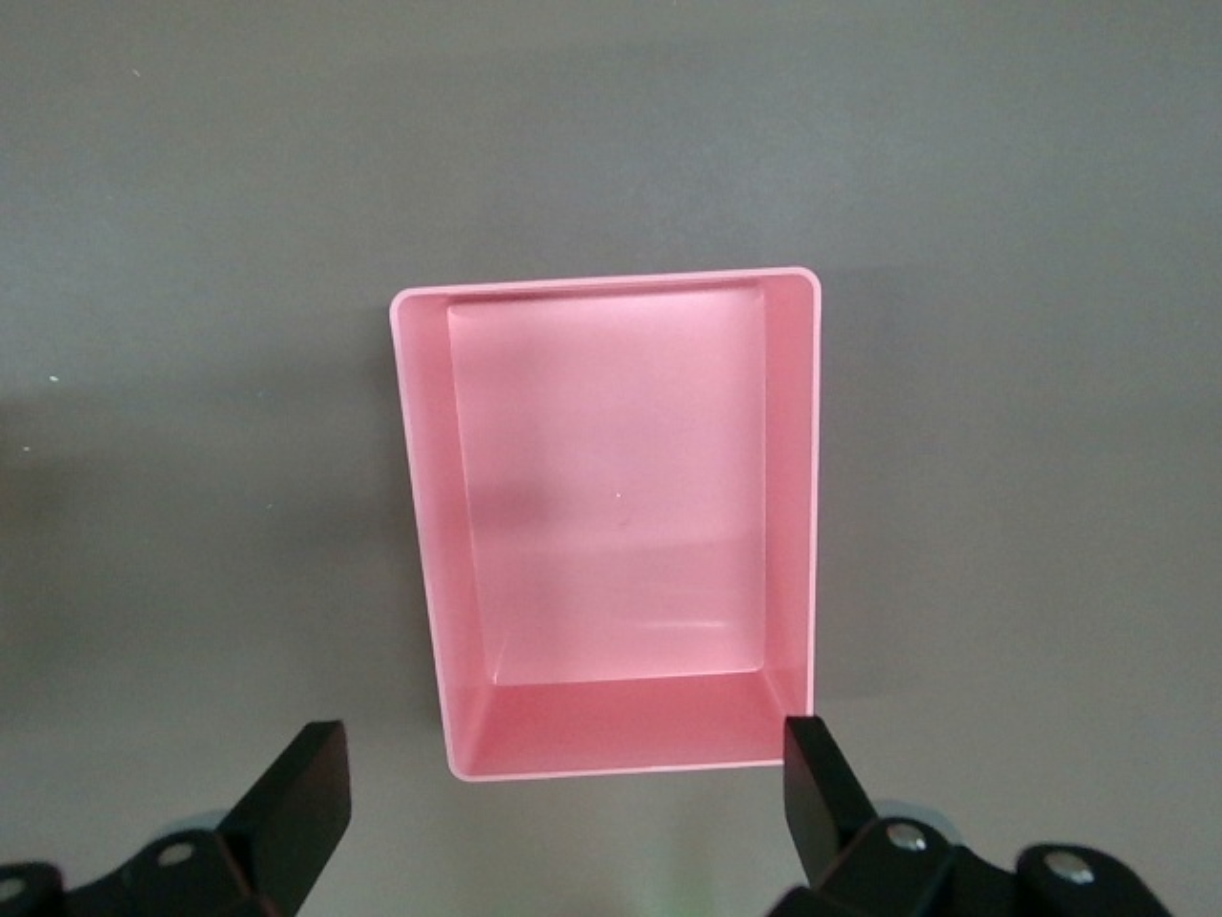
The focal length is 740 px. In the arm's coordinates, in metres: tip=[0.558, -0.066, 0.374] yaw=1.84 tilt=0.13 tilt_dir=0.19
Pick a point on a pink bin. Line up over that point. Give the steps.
Pink bin: at (613, 430)
Where the gripper would land: (600, 417)
Offset right in the image ~ 0.010 m
Offset up in the image ~ -0.010 m
Image right, in the arm's axes = (cos(yaw), sin(yaw)) = (cos(1.84), sin(1.84)) = (-0.266, 0.964)
Image up, in the arm's axes = (-sin(yaw), cos(yaw)) = (-0.964, -0.266)
Move = offset right * image right + offset up * image up = 0.010 * (-0.266, 0.964) + (-0.010) * (-0.964, -0.266) = (0.007, 0.012) m
New position = tip + move = (0.558, -0.066) + (0.007, 0.012) = (0.565, -0.054) m
Distance to move = sqrt(0.007**2 + 0.012**2) = 0.014 m
Lined up before moving (within 0.02 m)? 0.014 < 0.02, so yes
